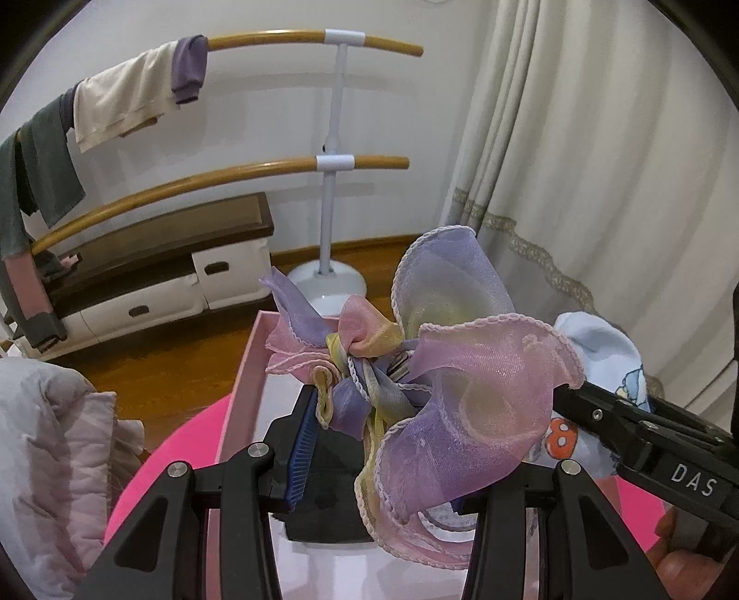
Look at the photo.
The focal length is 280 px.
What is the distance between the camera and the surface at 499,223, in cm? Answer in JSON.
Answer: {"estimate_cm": 127.0}
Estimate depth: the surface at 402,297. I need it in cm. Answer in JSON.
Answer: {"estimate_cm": 9.7}
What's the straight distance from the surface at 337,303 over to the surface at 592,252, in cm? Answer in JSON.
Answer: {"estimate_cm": 110.0}
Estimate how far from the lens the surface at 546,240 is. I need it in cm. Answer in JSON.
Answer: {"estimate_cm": 102.8}
